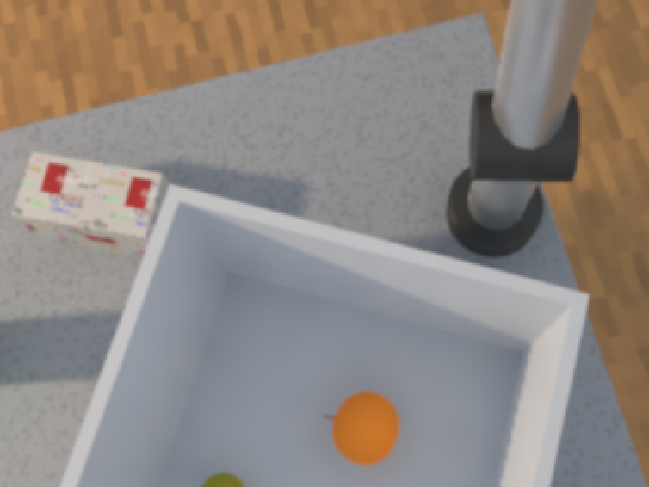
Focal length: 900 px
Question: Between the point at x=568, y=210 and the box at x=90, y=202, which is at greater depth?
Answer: point at x=568, y=210

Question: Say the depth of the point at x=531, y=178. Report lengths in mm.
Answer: 648

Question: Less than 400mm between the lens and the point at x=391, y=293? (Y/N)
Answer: N.

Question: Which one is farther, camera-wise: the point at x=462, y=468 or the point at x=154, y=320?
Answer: point at x=462, y=468

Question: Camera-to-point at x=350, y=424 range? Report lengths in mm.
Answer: 748

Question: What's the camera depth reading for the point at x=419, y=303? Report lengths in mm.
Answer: 739

